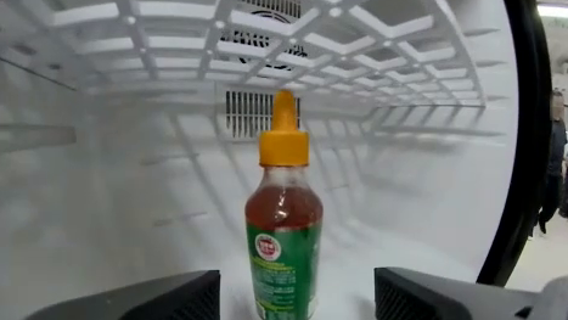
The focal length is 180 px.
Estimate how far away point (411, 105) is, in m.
0.203
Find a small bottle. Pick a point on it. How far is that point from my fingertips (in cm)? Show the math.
Where the fingertips would meet: pixel (305, 266), depth ≈ 11.0 cm
Small bottle: pixel (285, 223), depth ≈ 9.9 cm
Forward = object depth - fingertip depth = 9.9 - 11.0 = -1.1 cm
Right of the fingertips ≈ -1.2 cm
Down from the fingertips ≈ -3.1 cm
Distance = √(forward² + right² + down²) = √((-1.1)² + (-1.2)² + (-3.1)²) = 3.5 cm
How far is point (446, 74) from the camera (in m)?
0.093
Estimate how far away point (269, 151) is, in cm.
9.6
